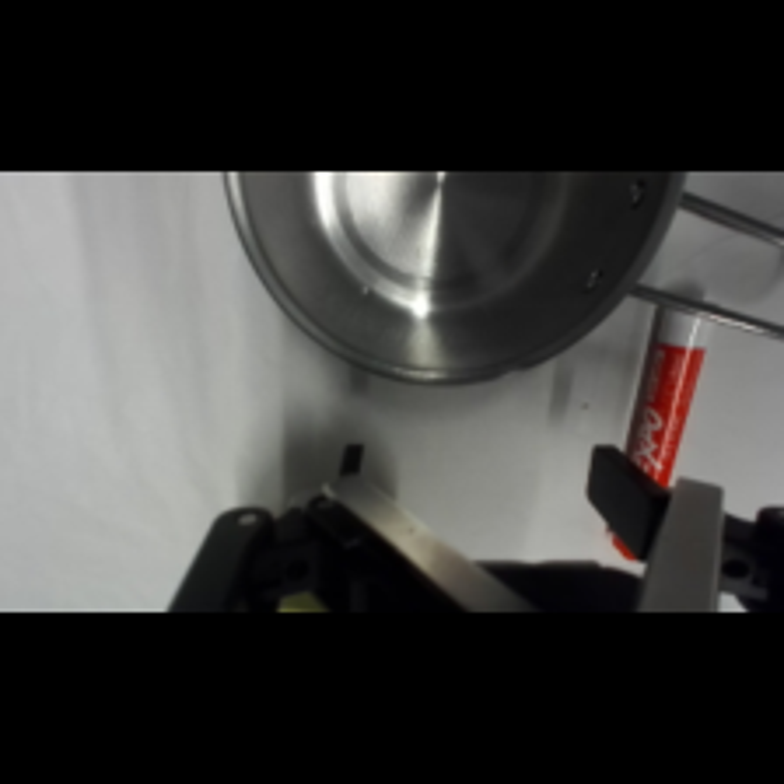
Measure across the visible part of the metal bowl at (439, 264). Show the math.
Real size: about 11.4 cm
Edge pixels: (260, 278), (638, 278)
Apparent size = 638 - 260 = 378 px
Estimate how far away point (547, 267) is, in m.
0.163
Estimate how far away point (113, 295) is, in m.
0.189
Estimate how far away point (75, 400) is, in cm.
20.6
